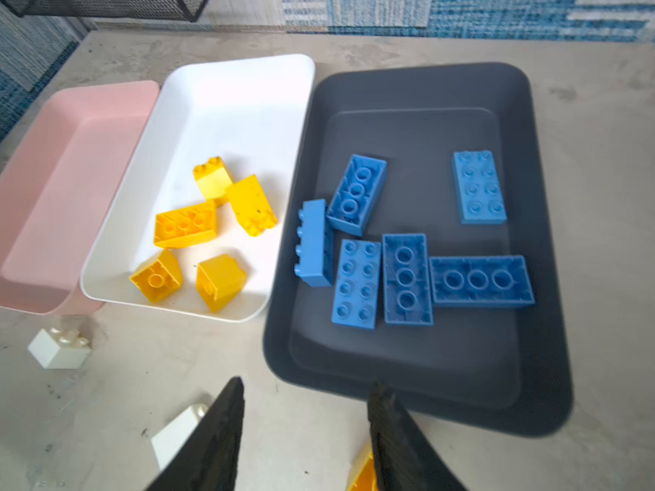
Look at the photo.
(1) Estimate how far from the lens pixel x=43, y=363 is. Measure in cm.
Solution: 22 cm
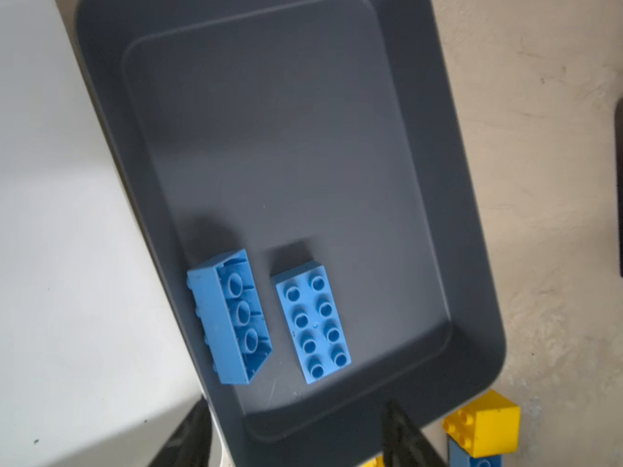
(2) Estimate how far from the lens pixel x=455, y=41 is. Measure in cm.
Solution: 24 cm
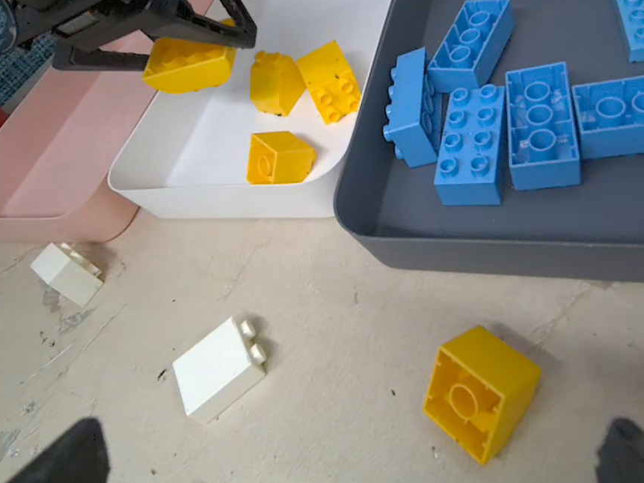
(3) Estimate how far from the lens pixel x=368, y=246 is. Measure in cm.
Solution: 25 cm
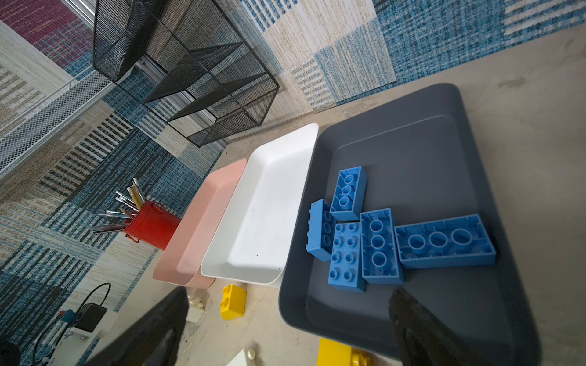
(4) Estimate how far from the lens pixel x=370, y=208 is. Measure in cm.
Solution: 25 cm
